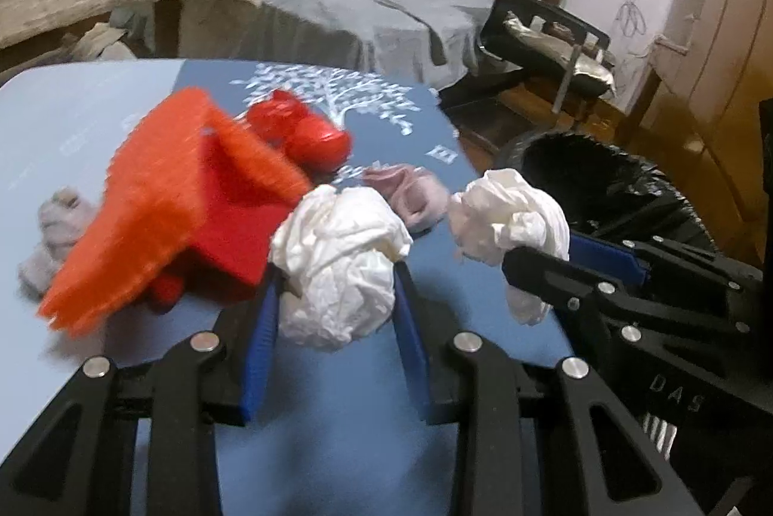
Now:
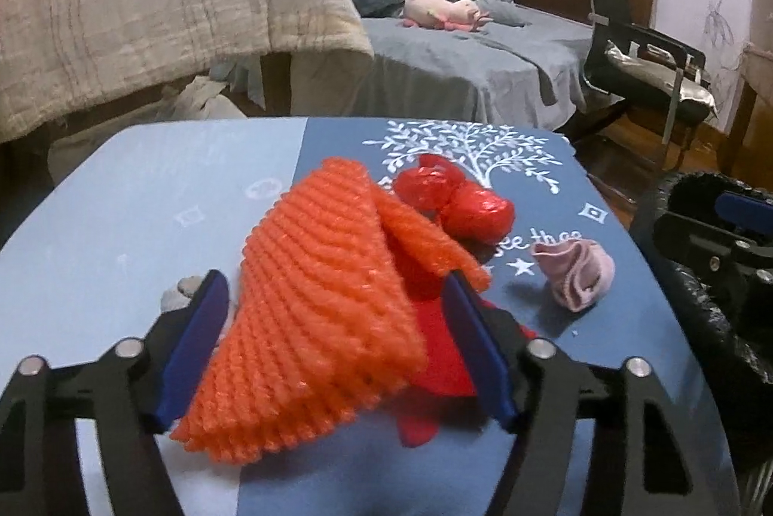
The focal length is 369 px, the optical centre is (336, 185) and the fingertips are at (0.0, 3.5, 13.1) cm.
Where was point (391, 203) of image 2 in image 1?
[228, 124]
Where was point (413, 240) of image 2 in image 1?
[237, 154]
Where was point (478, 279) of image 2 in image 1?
[295, 191]
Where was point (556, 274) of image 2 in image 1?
[381, 196]
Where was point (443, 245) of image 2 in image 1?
[259, 157]
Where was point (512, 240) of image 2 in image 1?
[354, 169]
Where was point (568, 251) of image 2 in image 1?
[392, 176]
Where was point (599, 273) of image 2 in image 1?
[426, 199]
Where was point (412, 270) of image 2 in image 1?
[239, 181]
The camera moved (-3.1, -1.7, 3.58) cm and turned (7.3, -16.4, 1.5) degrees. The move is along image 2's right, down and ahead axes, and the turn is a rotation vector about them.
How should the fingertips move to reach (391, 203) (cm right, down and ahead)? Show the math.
Match in image 1: (228, 124)
Lens distortion: too large to triangulate
Depth by eye ≈ 18.6 cm
Right of the camera = (x - centre x) × depth / focal length = (391 - 336) × 18.6 / 369 = 2.8 cm
Down from the camera = (y - centre y) × depth / focal length = (203 - 185) × 18.6 / 369 = 0.9 cm
From the fingertips = (right, down, depth) - fingertips = (2.8, 0.9, 18.6) - (0.0, 3.5, 13.1) = (2.8, -2.6, 5.5) cm
Between the fingers? no
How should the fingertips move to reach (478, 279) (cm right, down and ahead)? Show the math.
Match in image 1: (295, 191)
Lens distortion: too large to triangulate
Depth by eye ≈ 17.8 cm
Right of the camera ≈ 7.4 cm
Down from the camera ≈ 4.9 cm
From the fingertips = (right, down, depth) - fingertips = (7.4, 4.9, 17.8) - (0.0, 3.5, 13.1) = (7.4, 1.4, 4.7) cm
Between the fingers? no
